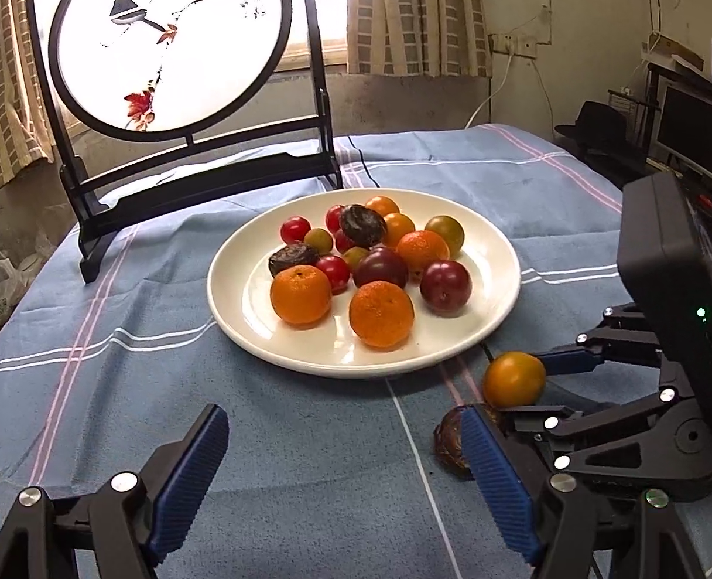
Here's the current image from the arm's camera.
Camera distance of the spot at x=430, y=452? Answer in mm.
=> 187 mm
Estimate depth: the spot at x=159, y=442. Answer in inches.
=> 7.6 in
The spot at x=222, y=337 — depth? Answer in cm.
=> 25.9 cm
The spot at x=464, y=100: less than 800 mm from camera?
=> no
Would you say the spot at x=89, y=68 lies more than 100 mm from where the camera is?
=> yes
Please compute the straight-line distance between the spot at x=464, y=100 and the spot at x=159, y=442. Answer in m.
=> 1.246 m
